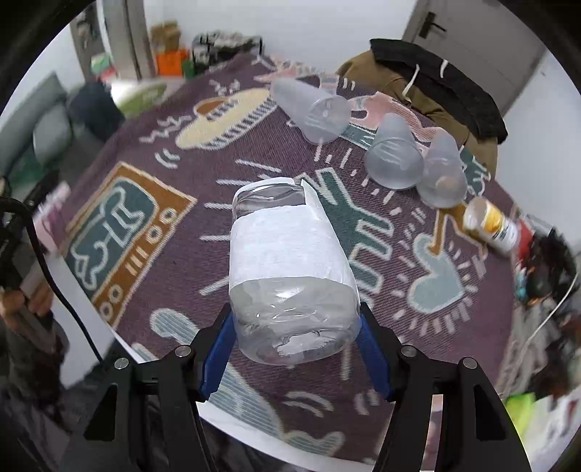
more distant of the dark jacket seen at (x=436, y=84) / the patterned blanket seen at (x=153, y=236) = the dark jacket
camera depth of the spot at pixel (x=311, y=300) = 0.09 m
deeper object, the spot at pixel (x=164, y=157) vs the spot at pixel (x=385, y=85) = the spot at pixel (x=385, y=85)
lens-to-spot at pixel (x=216, y=192) distance = 0.27 m
depth reading for the spot at pixel (x=336, y=330) = 0.10 m
deeper object, the spot at pixel (x=224, y=76) vs the spot at pixel (x=153, y=237) = the spot at pixel (x=224, y=76)
Euclidean the patterned blanket seen at (x=153, y=236)–the spot at pixel (x=216, y=192) = 0.10 m
